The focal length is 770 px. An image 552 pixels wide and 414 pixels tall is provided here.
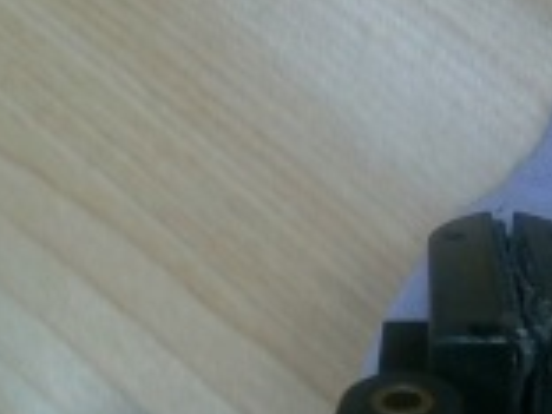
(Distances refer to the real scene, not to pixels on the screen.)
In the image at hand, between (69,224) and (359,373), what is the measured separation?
5.3 cm

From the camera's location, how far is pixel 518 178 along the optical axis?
0.118 metres

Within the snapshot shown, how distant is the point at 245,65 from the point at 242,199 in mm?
24

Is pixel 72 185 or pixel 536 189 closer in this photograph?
pixel 536 189

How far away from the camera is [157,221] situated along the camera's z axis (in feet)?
0.425

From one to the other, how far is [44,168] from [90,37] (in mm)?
25

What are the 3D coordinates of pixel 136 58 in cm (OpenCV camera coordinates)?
(-2.3, -2.5, 14.0)

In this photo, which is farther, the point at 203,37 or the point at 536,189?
the point at 203,37

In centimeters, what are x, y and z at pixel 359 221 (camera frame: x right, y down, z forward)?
(1.3, 0.2, 12.2)

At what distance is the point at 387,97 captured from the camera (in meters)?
0.127

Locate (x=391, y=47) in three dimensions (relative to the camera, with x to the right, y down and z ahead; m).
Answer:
(0.020, -0.027, 0.130)

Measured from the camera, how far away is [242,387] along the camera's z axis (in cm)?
11.8

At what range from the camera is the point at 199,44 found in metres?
0.138

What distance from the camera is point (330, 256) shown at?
121 millimetres

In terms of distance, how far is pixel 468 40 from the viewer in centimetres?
12.7

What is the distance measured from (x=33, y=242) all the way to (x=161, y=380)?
0.032m

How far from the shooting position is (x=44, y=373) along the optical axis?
0.414ft

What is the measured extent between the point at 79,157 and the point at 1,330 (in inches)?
1.19

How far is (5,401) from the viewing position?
0.414 feet
